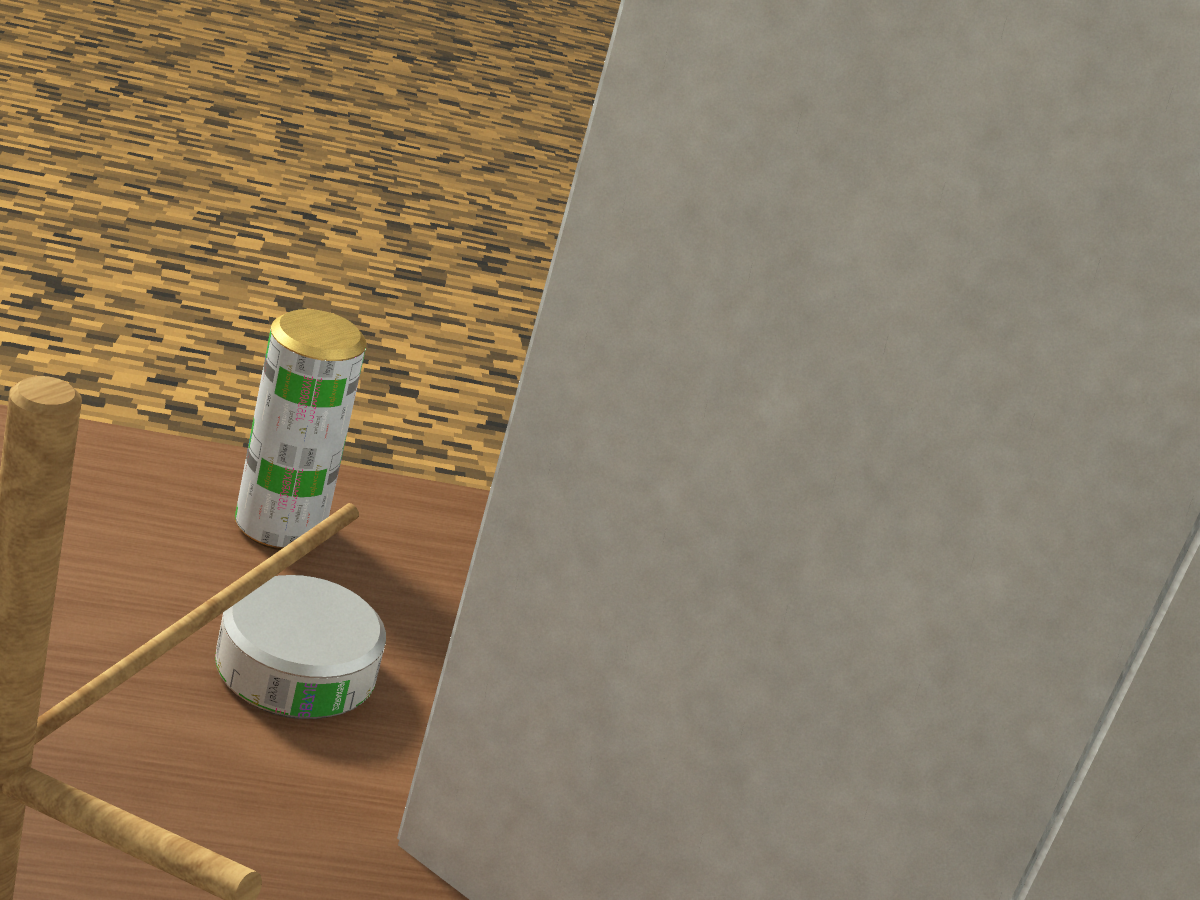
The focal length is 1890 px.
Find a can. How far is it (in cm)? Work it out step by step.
Location: (301, 648)
Opposite edges: (220, 628), (379, 666)
Span in pixels = sqrt((379 - 220)^2 + (666 - 628)^2) = 163 px
Real span ≈ 8.3 cm
Depth = focal length * real span / span in pixels = 1890 * 8.3 / 163 = 96.2 cm
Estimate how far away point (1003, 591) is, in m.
0.677
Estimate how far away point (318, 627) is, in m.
0.978
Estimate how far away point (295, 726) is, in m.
0.961
